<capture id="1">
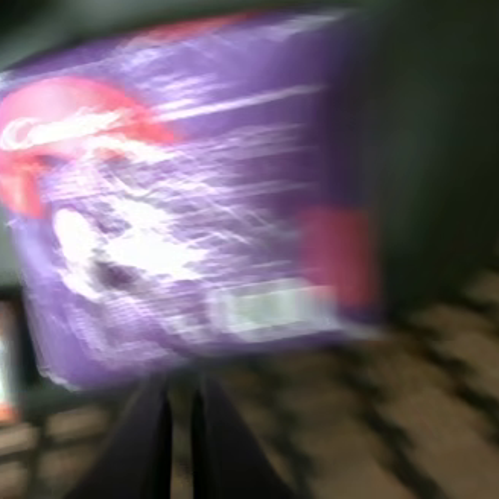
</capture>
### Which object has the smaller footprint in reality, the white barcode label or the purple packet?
the white barcode label

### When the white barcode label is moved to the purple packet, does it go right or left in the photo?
left

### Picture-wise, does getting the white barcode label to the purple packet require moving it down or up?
up

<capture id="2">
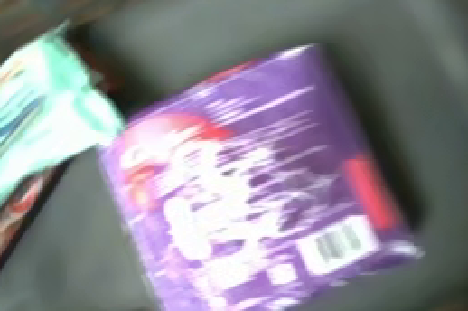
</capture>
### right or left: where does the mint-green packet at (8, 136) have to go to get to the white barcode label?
right

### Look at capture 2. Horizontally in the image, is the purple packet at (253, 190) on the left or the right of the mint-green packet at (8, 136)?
right

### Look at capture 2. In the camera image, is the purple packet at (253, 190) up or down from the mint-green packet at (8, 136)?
down

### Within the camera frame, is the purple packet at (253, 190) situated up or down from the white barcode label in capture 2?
up

